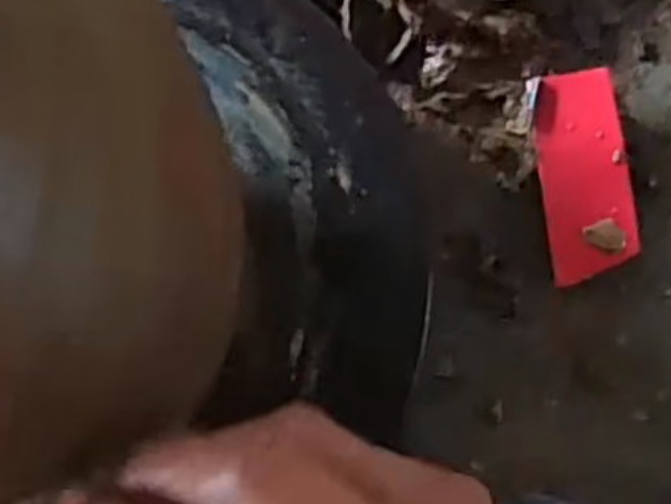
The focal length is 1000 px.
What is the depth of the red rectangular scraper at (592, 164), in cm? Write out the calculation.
Edges: (567, 73), (599, 275)
Real size ≈ 11.1 cm
Size in pixels = sqrt((599 - 567)^2 + (275 - 73)^2) = 205 px
Depth = focal length * real size / size in pixels = 1000 * 11.1 / 205 = 54.1 cm
